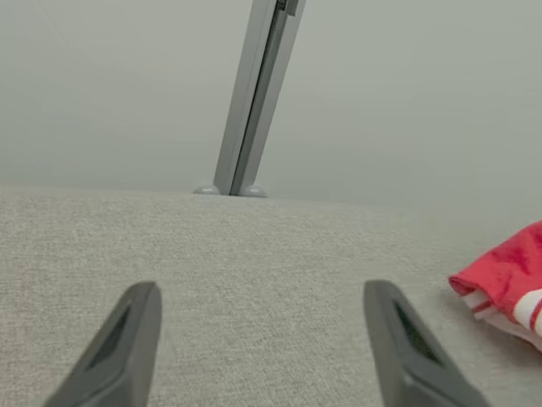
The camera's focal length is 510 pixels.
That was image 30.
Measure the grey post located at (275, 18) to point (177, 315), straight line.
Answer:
~50 cm
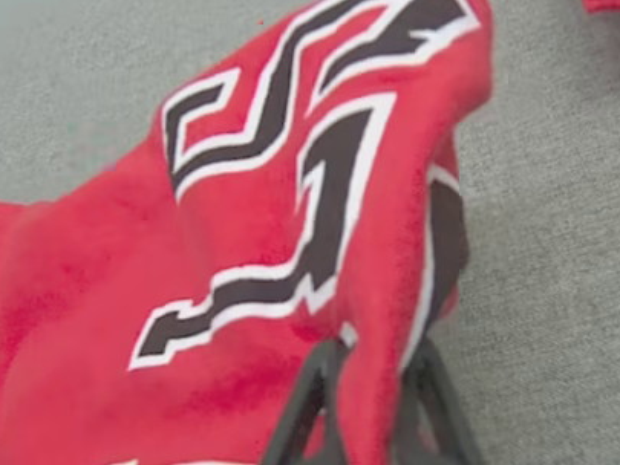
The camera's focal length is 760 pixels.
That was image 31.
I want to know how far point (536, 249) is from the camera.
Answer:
~17 cm
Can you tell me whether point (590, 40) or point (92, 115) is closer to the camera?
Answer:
Point (590, 40)
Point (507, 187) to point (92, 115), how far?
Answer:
~17 cm
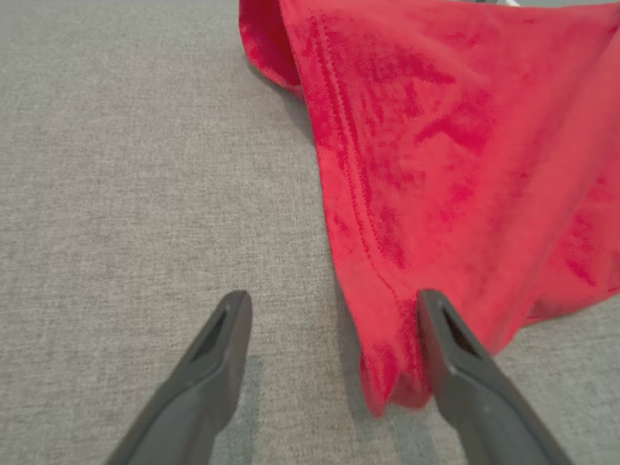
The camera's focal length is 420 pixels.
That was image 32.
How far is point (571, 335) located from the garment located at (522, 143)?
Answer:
~9 cm
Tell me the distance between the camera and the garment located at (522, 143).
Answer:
~18 cm
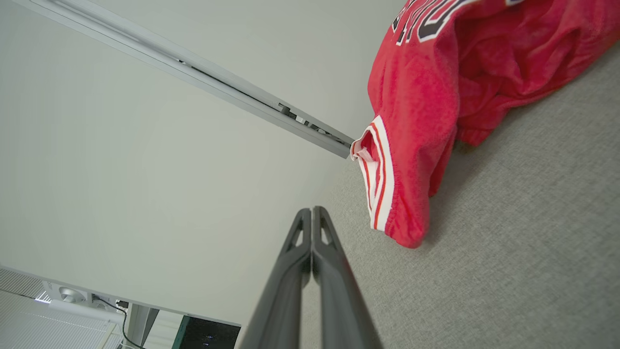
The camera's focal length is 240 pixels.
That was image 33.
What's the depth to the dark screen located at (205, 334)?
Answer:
~165 cm
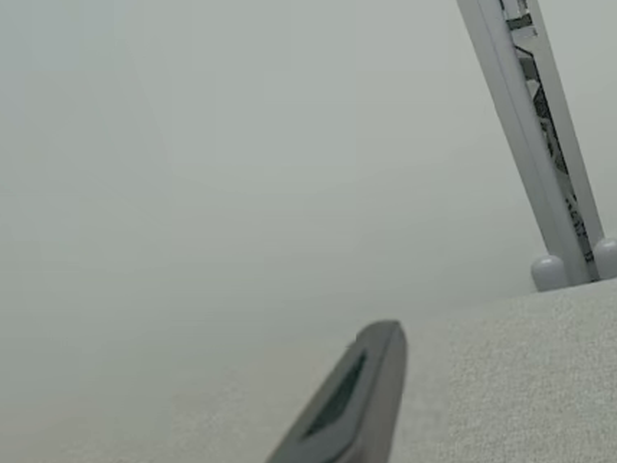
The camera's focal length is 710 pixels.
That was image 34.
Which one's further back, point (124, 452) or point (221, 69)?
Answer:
Point (221, 69)
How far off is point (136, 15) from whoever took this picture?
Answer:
~76 cm
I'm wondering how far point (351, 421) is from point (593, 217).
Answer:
~68 cm
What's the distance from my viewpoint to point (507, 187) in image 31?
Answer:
~19 cm
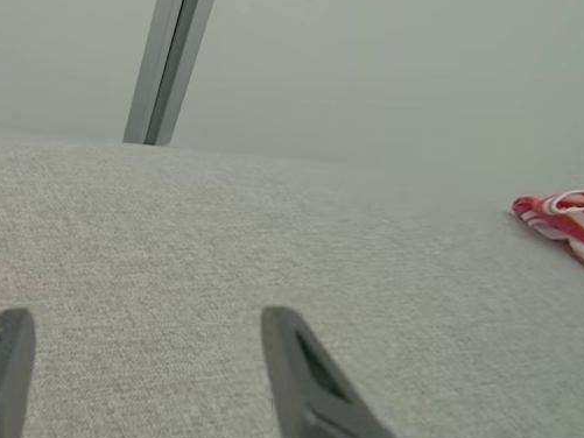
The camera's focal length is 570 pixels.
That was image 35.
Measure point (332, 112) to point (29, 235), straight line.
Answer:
~63 cm
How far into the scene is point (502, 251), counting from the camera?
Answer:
~36 cm
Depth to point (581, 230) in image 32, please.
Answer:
~15 cm
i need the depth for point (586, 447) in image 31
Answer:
~14 cm
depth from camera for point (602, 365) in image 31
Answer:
~15 cm
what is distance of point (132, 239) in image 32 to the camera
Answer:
~15 cm
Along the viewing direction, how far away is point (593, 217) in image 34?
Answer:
~70 cm
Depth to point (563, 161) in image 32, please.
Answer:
~16 cm
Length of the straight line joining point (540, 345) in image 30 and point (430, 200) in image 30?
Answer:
~62 cm
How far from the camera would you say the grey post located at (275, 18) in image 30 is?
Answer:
~65 cm
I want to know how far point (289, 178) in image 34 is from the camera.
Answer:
~79 cm
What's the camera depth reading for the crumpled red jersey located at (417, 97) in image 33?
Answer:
~16 cm
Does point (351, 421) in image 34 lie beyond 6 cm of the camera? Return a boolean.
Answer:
True
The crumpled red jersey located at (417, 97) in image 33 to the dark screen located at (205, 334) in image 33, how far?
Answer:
~199 cm
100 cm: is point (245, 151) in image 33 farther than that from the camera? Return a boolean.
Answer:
False
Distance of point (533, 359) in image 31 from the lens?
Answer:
~16 cm
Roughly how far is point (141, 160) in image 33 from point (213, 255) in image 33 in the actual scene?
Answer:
~42 cm
